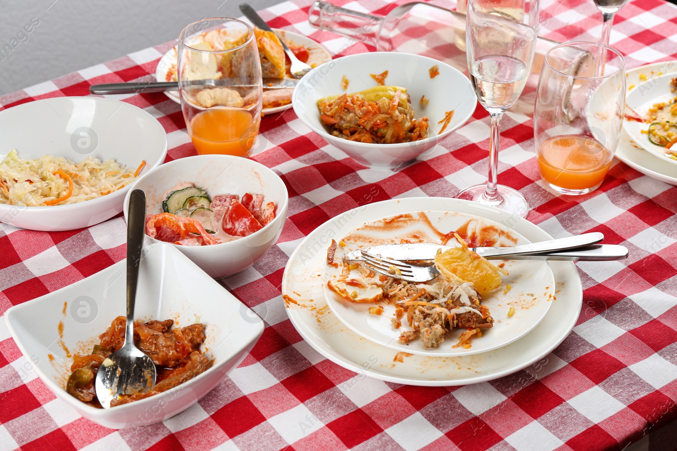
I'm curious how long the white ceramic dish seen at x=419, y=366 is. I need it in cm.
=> My estimate is 25.8 cm.
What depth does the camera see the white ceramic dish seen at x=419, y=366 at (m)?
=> Depth: 0.745 m.
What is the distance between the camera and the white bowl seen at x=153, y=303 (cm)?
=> That's 79.8 cm.
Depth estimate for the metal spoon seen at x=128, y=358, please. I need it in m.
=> Its depth is about 0.732 m.
